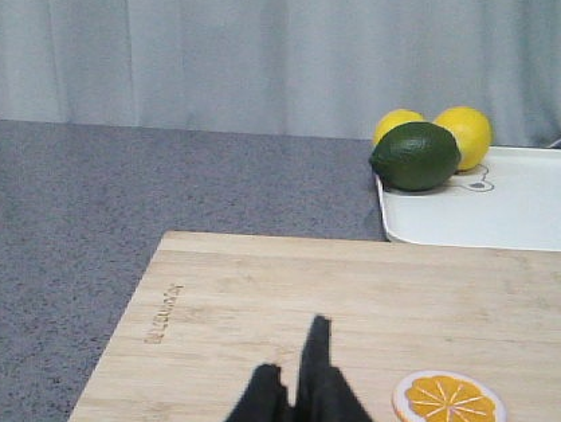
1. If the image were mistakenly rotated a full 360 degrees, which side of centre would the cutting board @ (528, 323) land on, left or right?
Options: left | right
right
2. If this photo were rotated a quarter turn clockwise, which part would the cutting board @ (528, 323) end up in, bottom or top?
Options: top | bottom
bottom
